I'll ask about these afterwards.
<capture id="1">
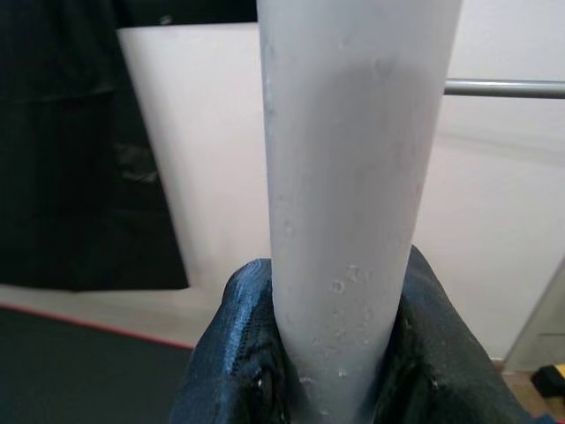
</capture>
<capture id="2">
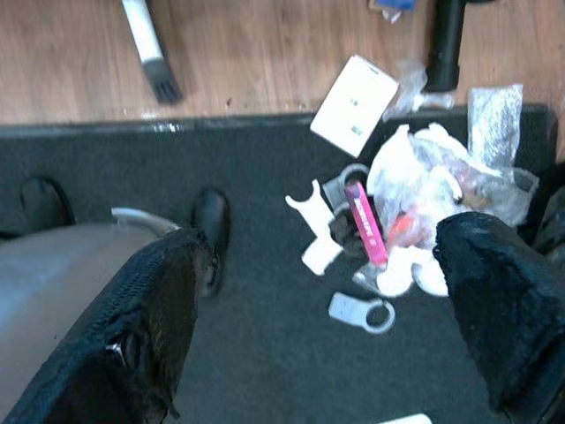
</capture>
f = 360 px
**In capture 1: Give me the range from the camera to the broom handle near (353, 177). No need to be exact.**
2 inches

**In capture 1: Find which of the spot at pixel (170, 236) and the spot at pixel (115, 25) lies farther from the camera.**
the spot at pixel (170, 236)

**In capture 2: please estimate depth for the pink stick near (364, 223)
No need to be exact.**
24 inches

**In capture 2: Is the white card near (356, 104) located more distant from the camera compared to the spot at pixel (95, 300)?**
yes

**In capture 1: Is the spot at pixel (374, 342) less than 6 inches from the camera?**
yes

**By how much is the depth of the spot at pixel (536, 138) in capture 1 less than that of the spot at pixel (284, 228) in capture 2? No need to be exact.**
9 inches

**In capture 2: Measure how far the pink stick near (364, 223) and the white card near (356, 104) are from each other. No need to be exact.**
8 inches

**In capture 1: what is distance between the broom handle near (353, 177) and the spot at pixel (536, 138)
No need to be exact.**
21 inches

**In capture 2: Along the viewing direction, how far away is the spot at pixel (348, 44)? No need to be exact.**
25 inches

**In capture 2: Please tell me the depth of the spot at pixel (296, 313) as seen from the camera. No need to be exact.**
28 inches

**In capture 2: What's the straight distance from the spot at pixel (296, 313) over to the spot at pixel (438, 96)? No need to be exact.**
19 inches

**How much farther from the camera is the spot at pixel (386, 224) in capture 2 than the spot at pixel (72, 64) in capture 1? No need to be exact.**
9 inches

